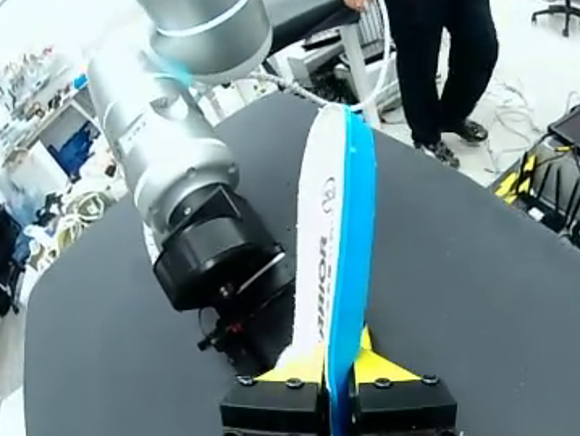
Prompt: Depth of the point at (472, 272) from the viewer? (in cm) Just the number.
Response: 25.1

Prompt: Tell me how far into the scene the point at (128, 427) sits, measured from the camera. (in cm) Just the number.
Response: 28.1

Prompt: Report the point-to-point distance between the blue-and-white insole at (338, 251) and the point at (306, 422). (in cm) Just the number.
Response: 4.9

Prompt: Guess how far the point at (160, 7) is from the lens. (in cm) Just the number.
Response: 22.0

